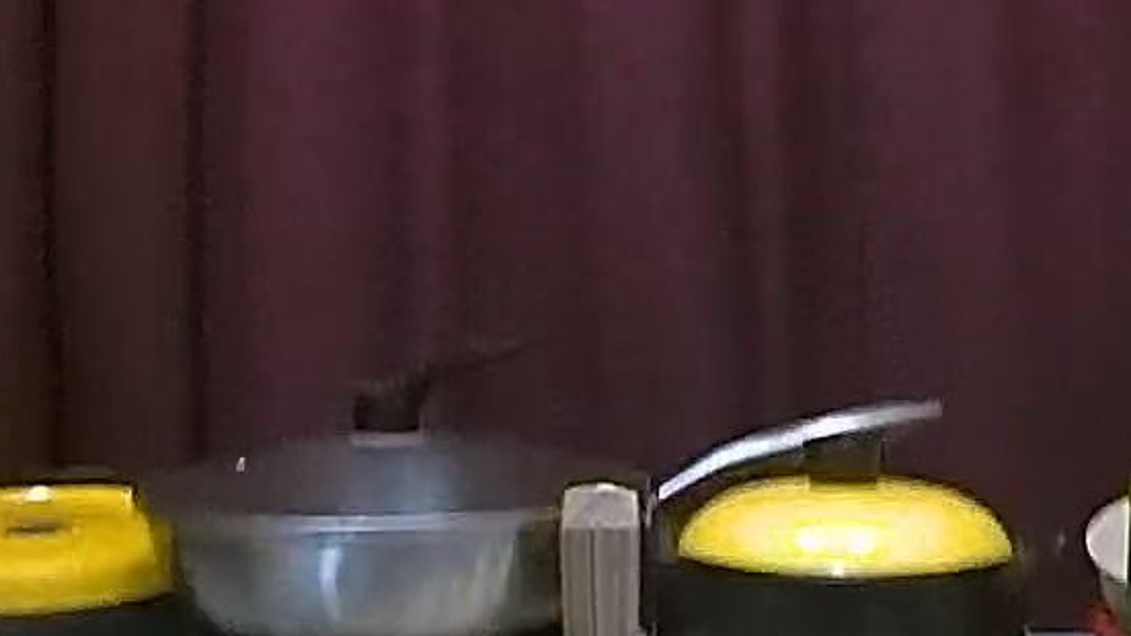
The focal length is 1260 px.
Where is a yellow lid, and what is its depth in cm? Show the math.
Position in the image: (838, 530)
Opposite edges: (687, 524), (1007, 531)
Span in pixels = √((1007 - 687)² + (531 - 524)²) = 320 px
Physical span ≈ 17.8 cm
Depth = focal length × physical span / span in pixels = 1260 × 17.8 / 320 = 70.1 cm
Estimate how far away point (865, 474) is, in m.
0.699
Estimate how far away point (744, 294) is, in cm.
108.1
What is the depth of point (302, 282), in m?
1.151
